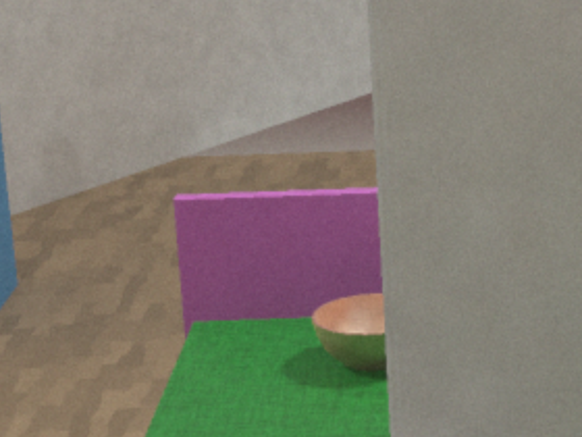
Judging by depth only, is point (333, 204) nearer to the viewer than point (485, 331)? (Y/N)
N
Distance from camera: which is greater, point (360, 352) or point (377, 3)?
point (360, 352)
How far from point (333, 204) is point (485, 331)? (in feet)
approximately 2.4 feet
